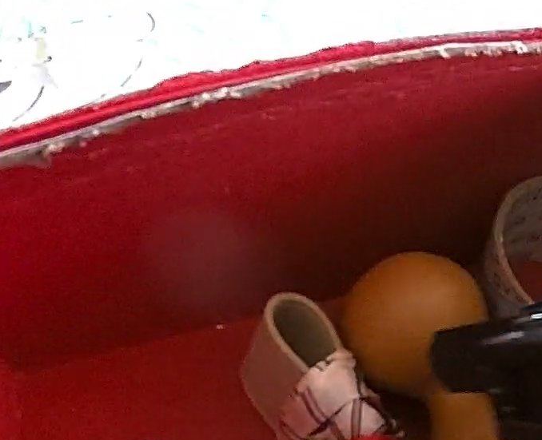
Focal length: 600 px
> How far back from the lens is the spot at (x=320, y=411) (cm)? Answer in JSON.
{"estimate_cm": 19.2}
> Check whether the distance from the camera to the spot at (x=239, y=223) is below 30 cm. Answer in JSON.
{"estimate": true}
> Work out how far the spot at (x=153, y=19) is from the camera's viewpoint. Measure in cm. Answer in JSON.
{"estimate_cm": 44.6}
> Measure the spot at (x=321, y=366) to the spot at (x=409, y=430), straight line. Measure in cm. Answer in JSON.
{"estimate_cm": 4.9}
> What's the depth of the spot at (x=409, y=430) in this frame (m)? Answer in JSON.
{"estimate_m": 0.214}
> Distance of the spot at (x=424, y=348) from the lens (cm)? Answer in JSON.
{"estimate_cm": 20.5}
